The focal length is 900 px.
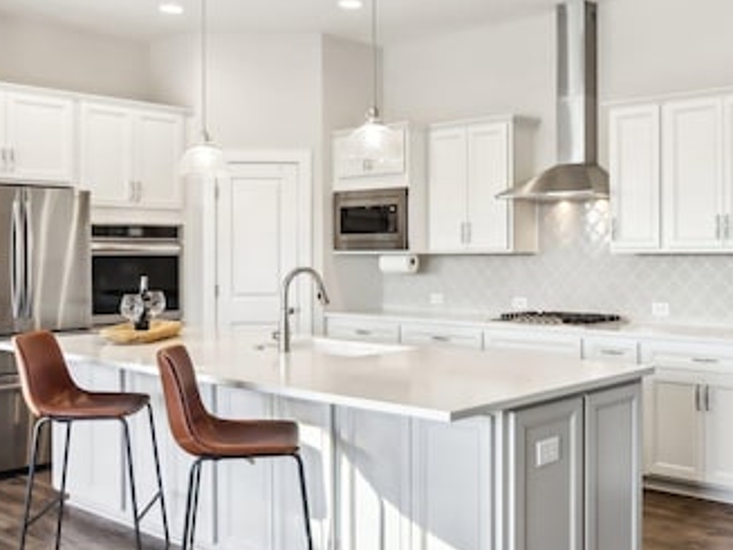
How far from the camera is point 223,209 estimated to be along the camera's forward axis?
6.55 metres

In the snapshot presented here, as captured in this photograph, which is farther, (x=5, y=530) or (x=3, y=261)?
(x=3, y=261)

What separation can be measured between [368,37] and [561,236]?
215 cm

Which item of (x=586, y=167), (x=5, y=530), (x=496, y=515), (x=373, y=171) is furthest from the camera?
(x=373, y=171)

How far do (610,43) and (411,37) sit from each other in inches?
66.0

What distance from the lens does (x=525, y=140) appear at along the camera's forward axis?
19.6 feet

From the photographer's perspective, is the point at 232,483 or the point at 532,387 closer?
the point at 532,387

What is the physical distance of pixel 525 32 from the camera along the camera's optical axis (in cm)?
613

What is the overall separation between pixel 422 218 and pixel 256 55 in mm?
1720

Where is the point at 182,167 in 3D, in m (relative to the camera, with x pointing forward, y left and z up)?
(4.33, 0.84, 0.50)

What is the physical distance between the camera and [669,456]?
467 cm

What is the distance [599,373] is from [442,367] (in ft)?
2.00

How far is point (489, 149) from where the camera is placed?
5960 mm

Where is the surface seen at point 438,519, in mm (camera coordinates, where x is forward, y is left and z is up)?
(2934, -236, -792)

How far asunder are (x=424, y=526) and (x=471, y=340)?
268cm

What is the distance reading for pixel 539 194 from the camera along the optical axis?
5.47 meters

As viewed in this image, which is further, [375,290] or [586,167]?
[375,290]

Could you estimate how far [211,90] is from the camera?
667cm

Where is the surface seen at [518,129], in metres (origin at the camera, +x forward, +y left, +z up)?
(5.92, -1.01, 0.97)

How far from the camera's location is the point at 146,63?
704 centimetres

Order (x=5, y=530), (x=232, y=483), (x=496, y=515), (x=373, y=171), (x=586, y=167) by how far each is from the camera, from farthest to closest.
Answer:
(x=373, y=171)
(x=586, y=167)
(x=5, y=530)
(x=232, y=483)
(x=496, y=515)

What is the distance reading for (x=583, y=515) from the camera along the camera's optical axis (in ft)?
9.89

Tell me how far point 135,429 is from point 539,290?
114 inches
